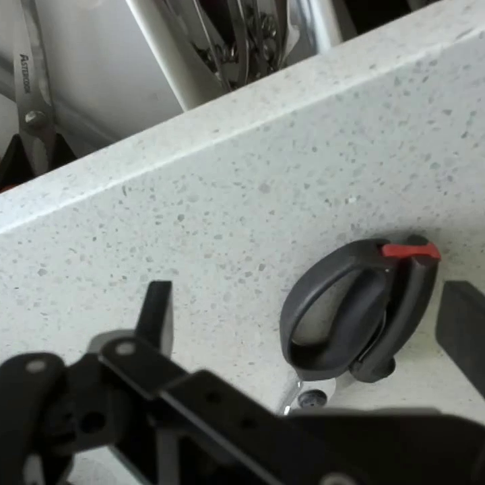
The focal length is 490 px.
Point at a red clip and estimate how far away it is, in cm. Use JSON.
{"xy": [402, 251], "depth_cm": 23.6}
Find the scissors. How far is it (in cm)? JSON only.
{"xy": [40, 152], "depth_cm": 33.9}
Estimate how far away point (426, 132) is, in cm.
20.8
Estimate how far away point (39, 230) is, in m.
0.23
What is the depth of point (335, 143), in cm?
20.9
